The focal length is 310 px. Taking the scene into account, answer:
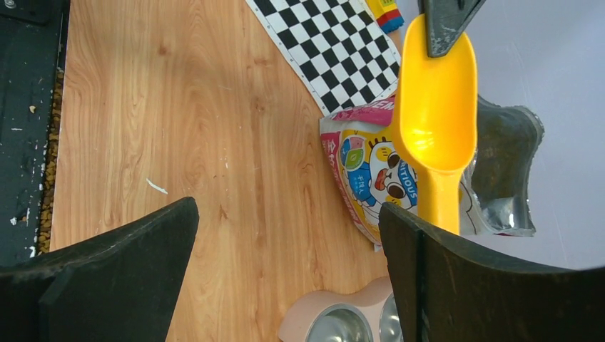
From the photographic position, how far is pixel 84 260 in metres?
0.078

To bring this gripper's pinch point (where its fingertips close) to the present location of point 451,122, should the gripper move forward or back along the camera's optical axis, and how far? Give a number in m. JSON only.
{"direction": "forward", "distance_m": 0.076}

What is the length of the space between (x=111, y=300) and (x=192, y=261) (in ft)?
1.197

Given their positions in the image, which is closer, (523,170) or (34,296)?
(34,296)

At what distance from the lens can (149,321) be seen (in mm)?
101

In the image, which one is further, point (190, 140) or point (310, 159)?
point (310, 159)

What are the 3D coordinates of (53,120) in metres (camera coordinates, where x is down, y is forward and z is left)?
(-0.059, 0.370, 0.300)

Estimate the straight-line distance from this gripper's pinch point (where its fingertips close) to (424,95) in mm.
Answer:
149

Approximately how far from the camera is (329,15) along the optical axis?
68.2 centimetres

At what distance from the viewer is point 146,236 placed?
10.0cm

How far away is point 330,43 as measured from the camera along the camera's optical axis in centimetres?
66.4

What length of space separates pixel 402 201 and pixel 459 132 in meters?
0.209

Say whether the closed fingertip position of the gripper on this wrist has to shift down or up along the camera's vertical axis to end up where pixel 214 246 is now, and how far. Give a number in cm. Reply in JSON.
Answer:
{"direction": "down", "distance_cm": 9.3}

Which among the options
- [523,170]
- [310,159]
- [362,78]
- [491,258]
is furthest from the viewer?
[362,78]

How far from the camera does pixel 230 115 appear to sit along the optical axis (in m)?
0.500

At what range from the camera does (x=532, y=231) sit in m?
0.351

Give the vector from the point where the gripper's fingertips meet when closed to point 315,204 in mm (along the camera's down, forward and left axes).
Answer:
(46, 403, -35)

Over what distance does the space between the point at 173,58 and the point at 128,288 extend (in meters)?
0.455

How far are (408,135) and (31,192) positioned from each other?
40.5 centimetres

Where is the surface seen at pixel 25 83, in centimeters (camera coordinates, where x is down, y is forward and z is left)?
(-10.3, 36.1, 32.6)

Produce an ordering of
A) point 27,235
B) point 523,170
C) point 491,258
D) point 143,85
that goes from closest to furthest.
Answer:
point 491,258 → point 27,235 → point 523,170 → point 143,85

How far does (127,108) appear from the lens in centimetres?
41.7

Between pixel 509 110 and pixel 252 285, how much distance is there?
0.418m

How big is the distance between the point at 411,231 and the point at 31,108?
0.446m

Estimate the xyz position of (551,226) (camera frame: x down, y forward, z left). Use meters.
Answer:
(0.104, 0.545, -0.454)

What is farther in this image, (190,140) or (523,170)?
(190,140)

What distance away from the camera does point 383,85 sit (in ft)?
2.402
